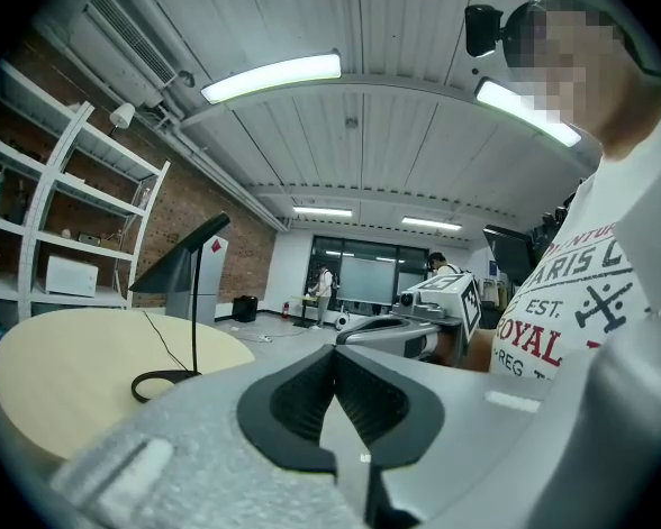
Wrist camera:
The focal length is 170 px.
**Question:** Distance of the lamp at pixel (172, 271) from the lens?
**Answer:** 30.6 cm

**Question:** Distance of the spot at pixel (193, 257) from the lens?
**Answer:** 179.9 cm

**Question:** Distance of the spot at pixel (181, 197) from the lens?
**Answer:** 188.8 cm

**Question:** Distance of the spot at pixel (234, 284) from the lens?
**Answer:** 338.8 cm

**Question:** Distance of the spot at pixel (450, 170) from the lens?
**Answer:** 185.7 cm

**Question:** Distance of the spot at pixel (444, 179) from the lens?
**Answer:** 206.8 cm

